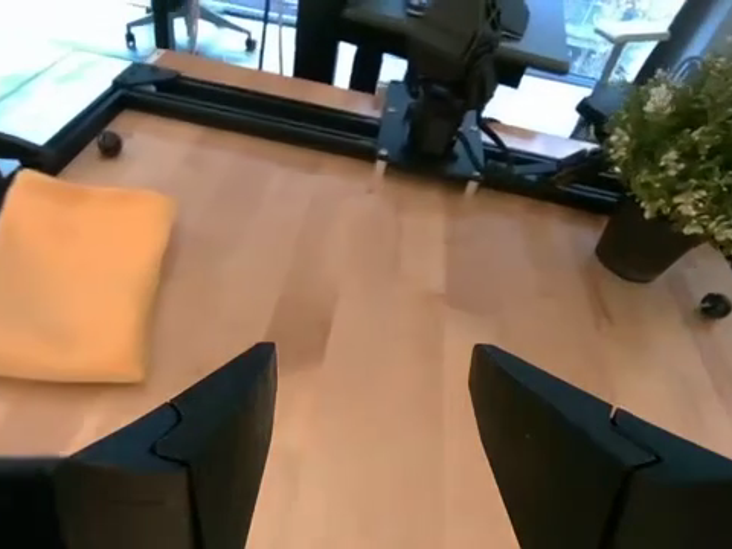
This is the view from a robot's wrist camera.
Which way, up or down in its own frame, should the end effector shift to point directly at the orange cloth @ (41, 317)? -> down
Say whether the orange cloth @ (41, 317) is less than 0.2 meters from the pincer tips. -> no
